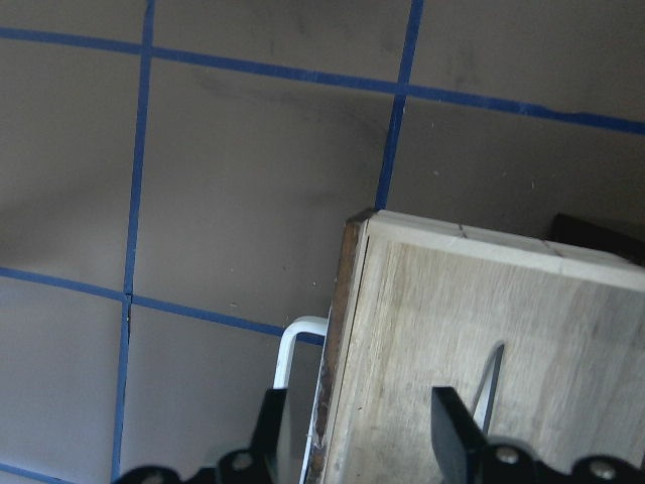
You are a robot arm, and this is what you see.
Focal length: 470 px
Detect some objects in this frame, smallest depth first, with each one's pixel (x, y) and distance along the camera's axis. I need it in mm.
1. white metal handle: [308, 324], 306 mm
2. wooden box: [419, 305], 323 mm

